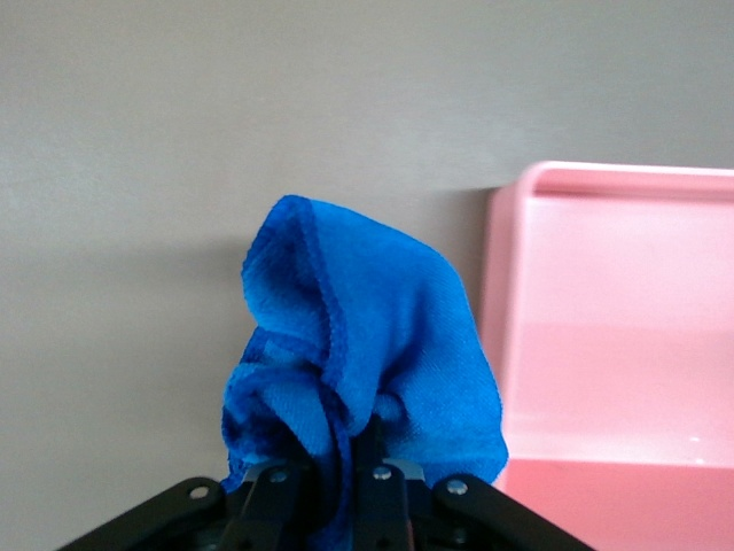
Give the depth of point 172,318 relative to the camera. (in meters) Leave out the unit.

0.350

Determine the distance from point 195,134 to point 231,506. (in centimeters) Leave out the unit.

28.5

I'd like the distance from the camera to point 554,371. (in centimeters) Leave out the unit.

34.9

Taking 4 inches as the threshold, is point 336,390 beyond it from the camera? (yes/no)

yes

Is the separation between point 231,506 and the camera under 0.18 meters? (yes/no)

yes

